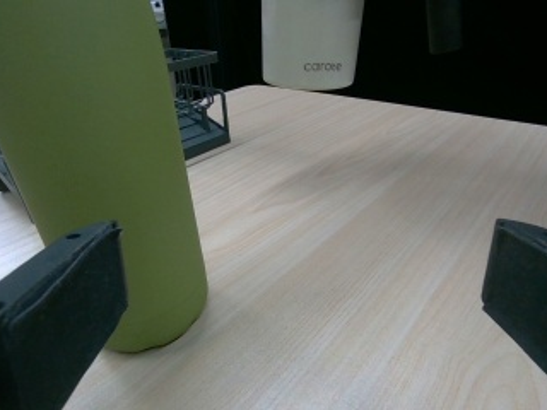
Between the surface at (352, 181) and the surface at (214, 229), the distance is 138 mm.
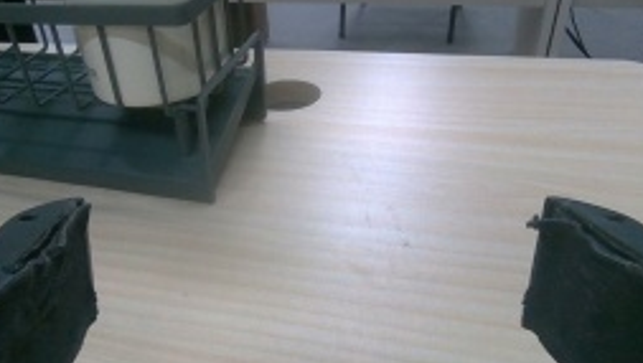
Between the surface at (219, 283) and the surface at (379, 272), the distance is 70 mm.
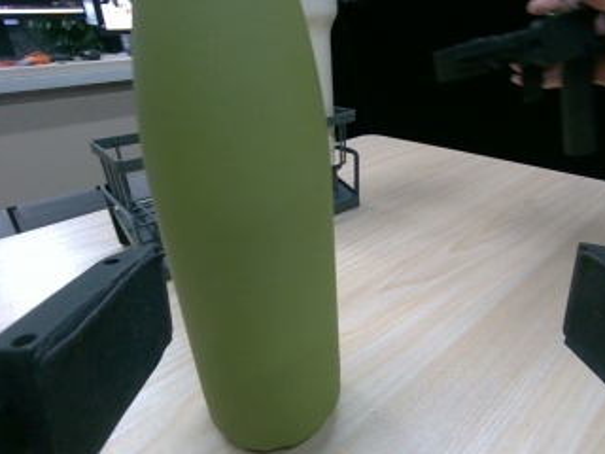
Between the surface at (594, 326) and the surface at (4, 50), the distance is 2063 mm.
